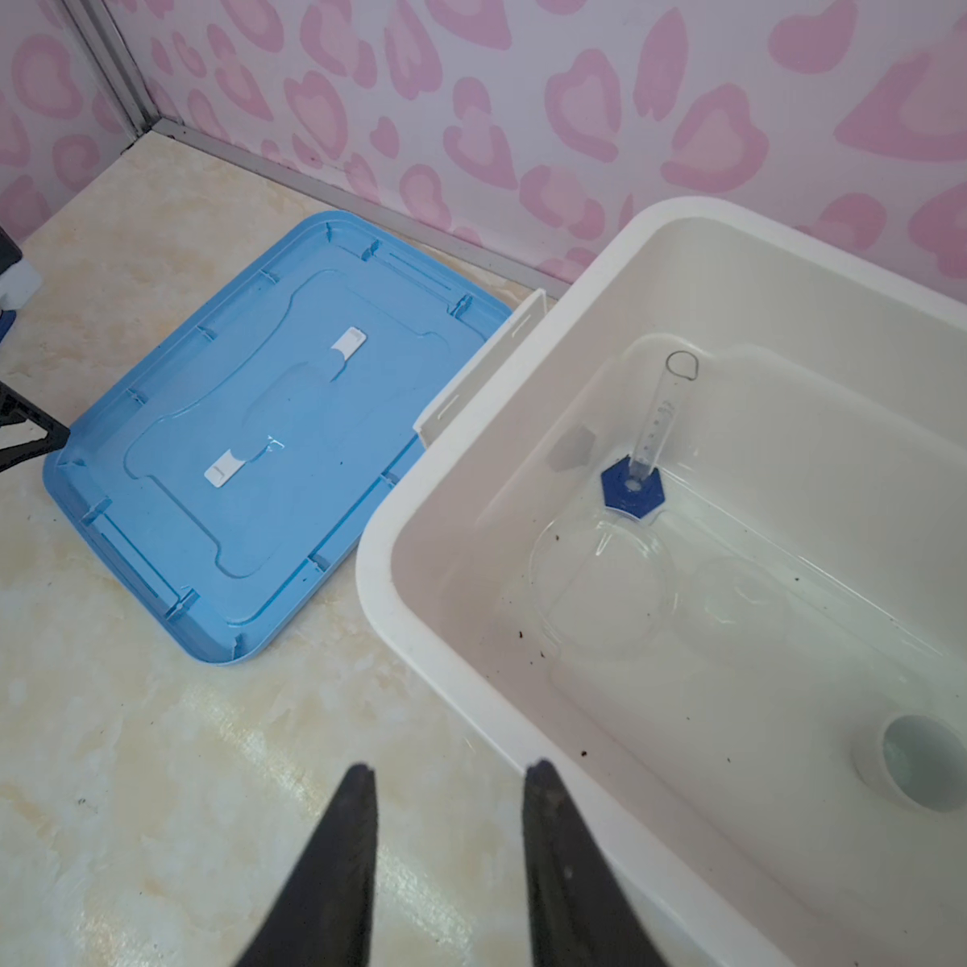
### Locate the blue lid at (219, 478) first; is the white bin at (960, 501) on its left or right side in the image?
right

### So to get the blue lid at (219, 478) to the white bin at (960, 501), are we moving it closer to the camera or farther from the camera?
closer

